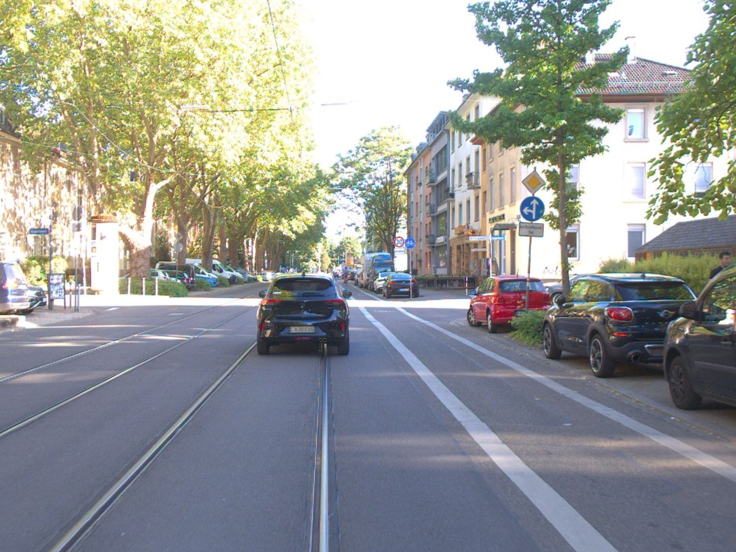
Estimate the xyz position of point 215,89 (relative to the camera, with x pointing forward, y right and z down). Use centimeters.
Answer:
(4212, -783, -912)

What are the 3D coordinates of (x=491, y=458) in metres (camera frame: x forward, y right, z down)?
(6.99, 1.04, 1.46)

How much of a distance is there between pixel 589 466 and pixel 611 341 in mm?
6104

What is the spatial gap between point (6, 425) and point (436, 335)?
1379 cm

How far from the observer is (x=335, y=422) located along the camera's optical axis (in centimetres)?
854

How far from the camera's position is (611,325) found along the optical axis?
12707 mm

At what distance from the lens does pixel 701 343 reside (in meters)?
9.53

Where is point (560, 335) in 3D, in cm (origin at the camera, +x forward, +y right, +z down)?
(1504, 349, 102)

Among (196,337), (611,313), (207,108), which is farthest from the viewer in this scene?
(207,108)

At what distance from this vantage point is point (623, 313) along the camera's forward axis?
12.6 meters

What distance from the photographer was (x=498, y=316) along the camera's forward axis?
69.9ft

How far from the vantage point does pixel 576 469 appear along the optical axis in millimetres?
6750

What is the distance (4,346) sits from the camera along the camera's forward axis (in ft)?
59.0

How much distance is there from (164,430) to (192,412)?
1.03 metres

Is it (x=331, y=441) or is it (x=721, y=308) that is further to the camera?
(x=721, y=308)

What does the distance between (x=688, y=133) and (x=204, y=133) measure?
1160 inches

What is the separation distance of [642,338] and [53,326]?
1869 cm

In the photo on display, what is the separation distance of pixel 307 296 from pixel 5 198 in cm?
4945

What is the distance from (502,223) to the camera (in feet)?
155

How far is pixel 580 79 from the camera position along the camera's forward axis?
720 inches

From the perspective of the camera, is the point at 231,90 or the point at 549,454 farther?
the point at 231,90

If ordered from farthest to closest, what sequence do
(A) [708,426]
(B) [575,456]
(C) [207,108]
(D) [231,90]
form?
(C) [207,108], (D) [231,90], (A) [708,426], (B) [575,456]

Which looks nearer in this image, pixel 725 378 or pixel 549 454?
pixel 549 454
